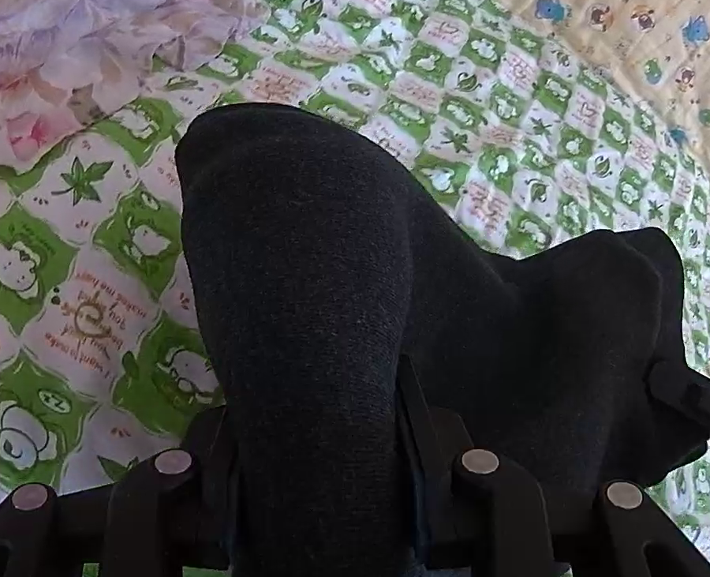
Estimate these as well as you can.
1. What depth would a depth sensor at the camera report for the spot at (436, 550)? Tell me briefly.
Approximately 7.1cm.
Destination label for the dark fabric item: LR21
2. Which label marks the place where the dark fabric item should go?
The dark fabric item should go to LR21.
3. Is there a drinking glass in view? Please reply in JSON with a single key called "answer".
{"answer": "no"}
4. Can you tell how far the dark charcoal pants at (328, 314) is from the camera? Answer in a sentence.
Its depth is about 10.0cm.
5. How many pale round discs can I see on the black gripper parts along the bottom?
There are four pale round discs.
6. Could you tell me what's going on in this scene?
A dark charcoal piece of fabric is lying on a green and white checkered cloth printed with cartoon animals and leaves, with black gripper parts around it. A pale floral fabric shows at the upper left, and a yellowish cartoon-print fabric is at the upper right.
